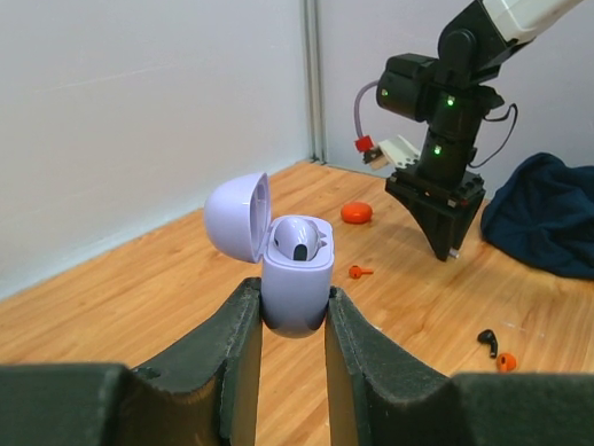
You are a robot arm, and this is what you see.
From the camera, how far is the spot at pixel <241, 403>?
Somewhere near 9.1 centimeters.

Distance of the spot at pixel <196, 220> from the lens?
The depth is 74.5 centimeters.

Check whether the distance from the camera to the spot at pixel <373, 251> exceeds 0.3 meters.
Yep

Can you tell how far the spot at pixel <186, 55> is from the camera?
Approximately 73.7 centimeters.

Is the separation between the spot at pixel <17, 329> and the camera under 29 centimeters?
Nope

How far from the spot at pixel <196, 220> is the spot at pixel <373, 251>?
Straight line: 30.3 centimeters.

